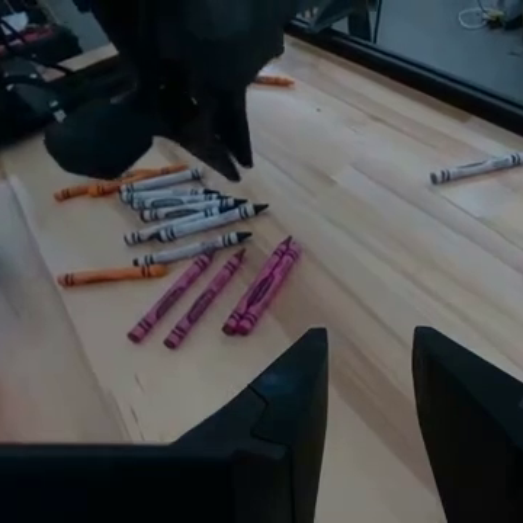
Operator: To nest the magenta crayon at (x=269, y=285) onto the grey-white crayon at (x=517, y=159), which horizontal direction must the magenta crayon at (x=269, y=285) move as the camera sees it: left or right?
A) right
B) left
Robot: A)
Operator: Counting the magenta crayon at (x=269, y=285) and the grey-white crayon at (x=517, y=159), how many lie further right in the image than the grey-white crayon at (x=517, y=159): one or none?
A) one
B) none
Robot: B)
